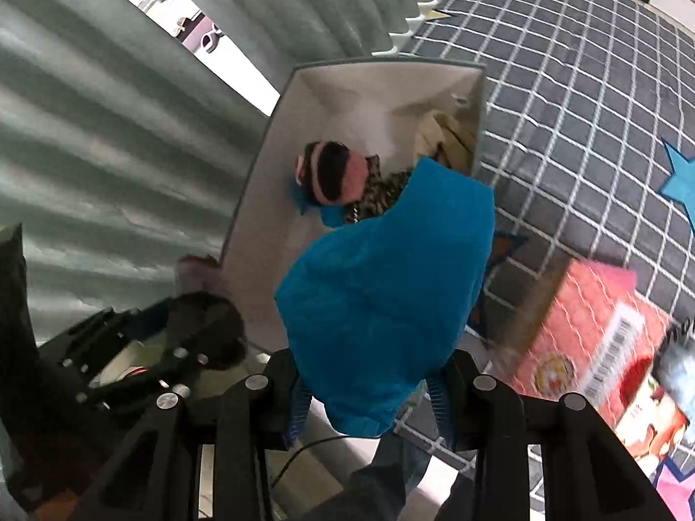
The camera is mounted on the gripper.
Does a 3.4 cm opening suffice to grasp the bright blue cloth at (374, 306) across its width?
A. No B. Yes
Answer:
A. No
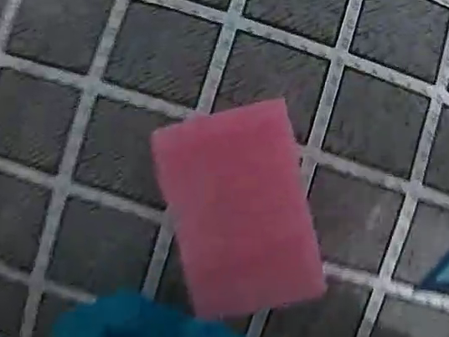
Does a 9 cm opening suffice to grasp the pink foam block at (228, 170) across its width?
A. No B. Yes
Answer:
B. Yes
